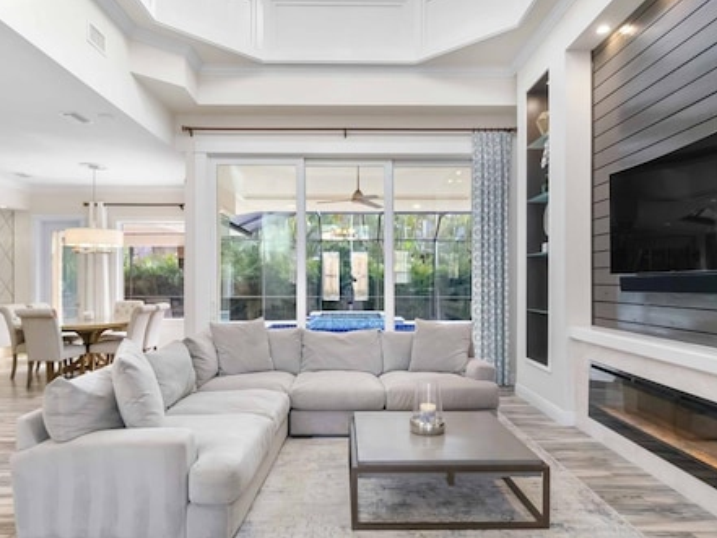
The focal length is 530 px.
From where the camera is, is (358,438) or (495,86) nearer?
(358,438)

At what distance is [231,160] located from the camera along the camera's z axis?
232 inches

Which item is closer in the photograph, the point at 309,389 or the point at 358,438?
the point at 358,438

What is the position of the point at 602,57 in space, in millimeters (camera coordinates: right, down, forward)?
(1893, -1643, 4082)

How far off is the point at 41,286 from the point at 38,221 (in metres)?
1.12

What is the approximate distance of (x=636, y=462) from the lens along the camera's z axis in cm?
336

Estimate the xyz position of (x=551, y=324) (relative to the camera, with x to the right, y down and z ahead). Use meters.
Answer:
(1.64, 0.47, 4.48)

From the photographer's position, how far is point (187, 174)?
580 centimetres

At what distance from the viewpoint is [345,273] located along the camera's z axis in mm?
6021

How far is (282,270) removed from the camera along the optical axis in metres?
5.98

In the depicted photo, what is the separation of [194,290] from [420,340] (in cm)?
263

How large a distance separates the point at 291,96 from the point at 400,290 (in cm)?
241

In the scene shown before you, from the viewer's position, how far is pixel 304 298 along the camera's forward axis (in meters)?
5.95

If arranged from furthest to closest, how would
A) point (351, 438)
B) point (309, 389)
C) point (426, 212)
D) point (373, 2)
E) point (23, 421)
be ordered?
point (426, 212), point (373, 2), point (309, 389), point (351, 438), point (23, 421)

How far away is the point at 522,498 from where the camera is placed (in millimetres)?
2784

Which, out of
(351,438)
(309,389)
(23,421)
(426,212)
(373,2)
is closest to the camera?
(23,421)

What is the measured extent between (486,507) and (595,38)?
3420mm

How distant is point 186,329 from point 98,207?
3.90 metres

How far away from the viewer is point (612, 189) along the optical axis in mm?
3626

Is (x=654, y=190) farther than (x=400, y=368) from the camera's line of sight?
No

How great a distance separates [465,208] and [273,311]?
2.47 metres

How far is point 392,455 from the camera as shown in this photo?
2562mm

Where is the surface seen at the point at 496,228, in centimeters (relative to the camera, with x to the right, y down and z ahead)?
(149, -44, 571)
